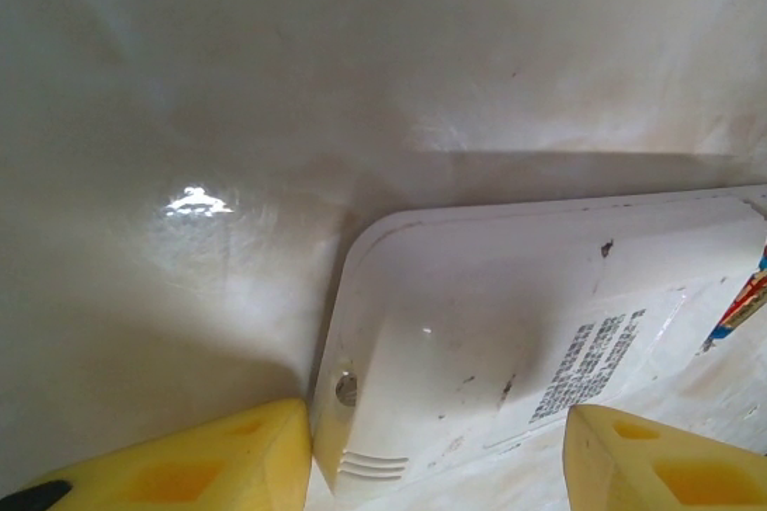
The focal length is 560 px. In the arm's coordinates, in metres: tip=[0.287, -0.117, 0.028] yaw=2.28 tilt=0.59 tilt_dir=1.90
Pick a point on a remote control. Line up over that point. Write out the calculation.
Remote control: pixel (556, 322)
Spot straight below the gripper: (439, 429)
Offset right in the picture ≈ 0.019 m
Offset up in the picture ≈ 0.021 m
Picture right, in the arm's axes = (cos(yaw), sin(yaw)) = (cos(2.28), sin(2.28)) = (-0.651, 0.759)
Picture up, in the arm's axes = (-sin(yaw), cos(yaw)) = (-0.759, -0.651)
Move = offset right * picture right + offset up * picture up = 0.019 * (-0.651, 0.759) + 0.021 * (-0.759, -0.651) = (-0.028, 0.001) m
New position = tip + move = (0.287, -0.117) + (-0.028, 0.001) = (0.259, -0.116) m
Length of the move = sqrt((-0.028)^2 + 0.001^2) = 0.028 m
Lined up before the move (within 0.02 m)? 0.028 >= 0.02, so no
